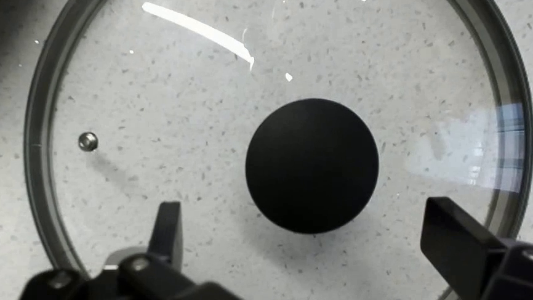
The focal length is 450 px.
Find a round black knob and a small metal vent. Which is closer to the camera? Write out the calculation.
Round black knob: pixel (312, 166), depth ≈ 19.0 cm
Small metal vent: pixel (88, 142), depth ≈ 23.1 cm
Comparison: 19.0 < 23.1
Answer: round black knob
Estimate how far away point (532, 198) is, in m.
0.270
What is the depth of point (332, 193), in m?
0.191
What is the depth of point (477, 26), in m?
0.256
